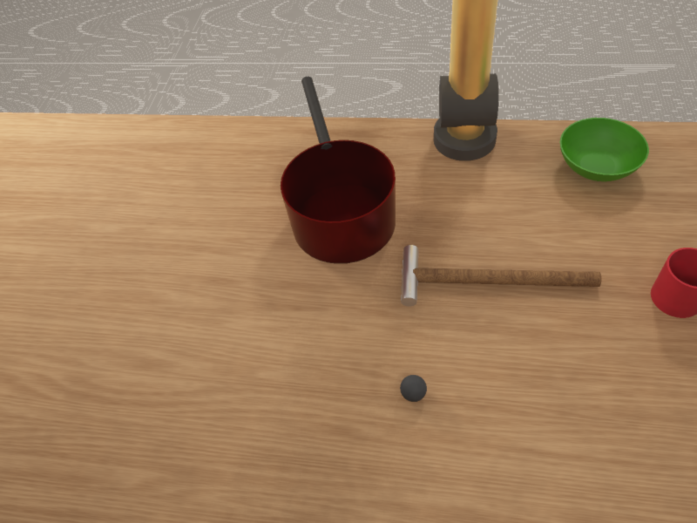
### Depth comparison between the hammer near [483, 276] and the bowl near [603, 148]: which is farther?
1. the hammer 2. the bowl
2

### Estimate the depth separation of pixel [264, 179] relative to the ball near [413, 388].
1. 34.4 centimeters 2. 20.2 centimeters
1

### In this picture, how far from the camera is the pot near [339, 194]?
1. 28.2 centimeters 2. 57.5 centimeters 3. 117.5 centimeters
3

